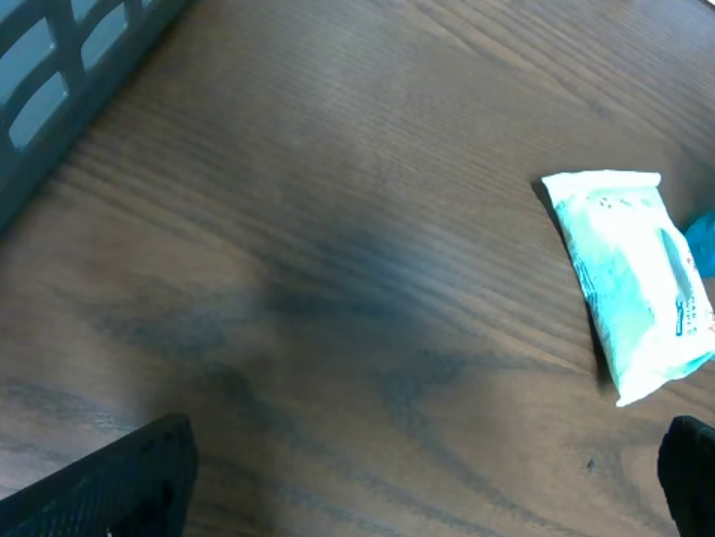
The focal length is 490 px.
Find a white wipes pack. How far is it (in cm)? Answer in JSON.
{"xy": [633, 261], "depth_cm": 23.9}
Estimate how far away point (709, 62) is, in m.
0.396
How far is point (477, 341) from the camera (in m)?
0.228
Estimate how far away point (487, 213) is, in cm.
25.5
